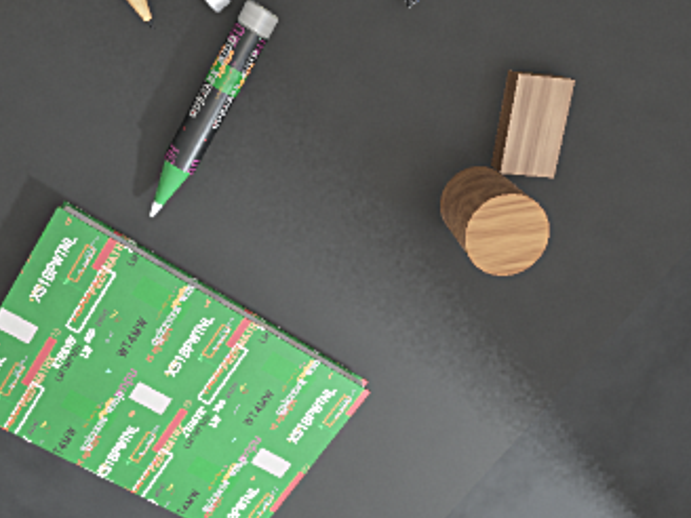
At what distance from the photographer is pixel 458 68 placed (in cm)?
34.9

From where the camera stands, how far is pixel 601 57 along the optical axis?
1.158 ft

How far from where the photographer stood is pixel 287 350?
375mm

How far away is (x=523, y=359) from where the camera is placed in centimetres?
40.2

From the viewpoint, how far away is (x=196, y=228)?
14.33 inches

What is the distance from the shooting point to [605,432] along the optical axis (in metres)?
0.422

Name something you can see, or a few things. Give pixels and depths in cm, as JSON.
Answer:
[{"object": "marker", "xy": [215, 97], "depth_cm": 33.0}, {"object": "cylinder", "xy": [494, 222], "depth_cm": 31.6}, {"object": "book", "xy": [154, 380], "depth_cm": 37.5}, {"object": "block", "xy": [531, 123], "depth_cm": 34.3}]

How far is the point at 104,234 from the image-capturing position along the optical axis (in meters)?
0.349

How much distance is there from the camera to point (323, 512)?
0.425 metres
